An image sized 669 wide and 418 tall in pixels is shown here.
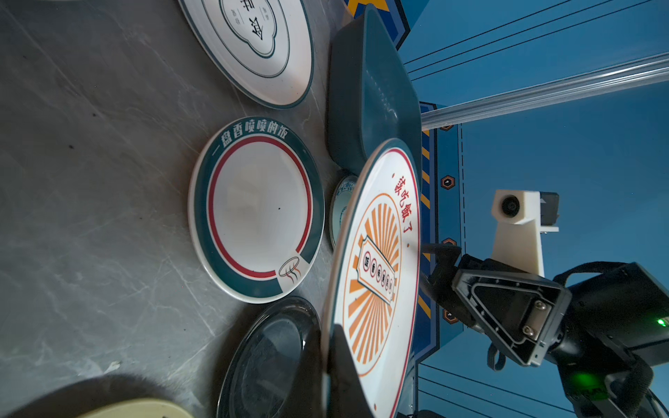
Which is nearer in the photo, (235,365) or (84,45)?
(84,45)

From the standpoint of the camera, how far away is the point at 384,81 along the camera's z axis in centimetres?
52.3

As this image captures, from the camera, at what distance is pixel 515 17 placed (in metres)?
0.491

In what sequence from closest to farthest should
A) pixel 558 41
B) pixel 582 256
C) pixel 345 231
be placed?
pixel 345 231 < pixel 558 41 < pixel 582 256

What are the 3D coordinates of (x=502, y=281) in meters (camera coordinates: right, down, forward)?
(0.143, 0.058, 0.189)

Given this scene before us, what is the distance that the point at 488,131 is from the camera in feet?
2.454

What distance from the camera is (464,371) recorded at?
0.674 metres

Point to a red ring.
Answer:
(257, 210)

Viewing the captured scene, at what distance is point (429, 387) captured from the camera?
713mm

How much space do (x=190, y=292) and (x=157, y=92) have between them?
15.2cm

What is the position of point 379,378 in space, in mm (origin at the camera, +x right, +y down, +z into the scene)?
(40, 120, 173)

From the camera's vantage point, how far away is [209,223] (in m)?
0.203

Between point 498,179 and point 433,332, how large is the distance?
0.482 m

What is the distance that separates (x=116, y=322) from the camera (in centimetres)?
15.8

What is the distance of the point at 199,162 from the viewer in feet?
0.612

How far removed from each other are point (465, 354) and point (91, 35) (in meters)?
0.922

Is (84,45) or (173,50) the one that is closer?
(84,45)

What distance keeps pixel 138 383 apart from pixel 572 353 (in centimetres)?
38.3
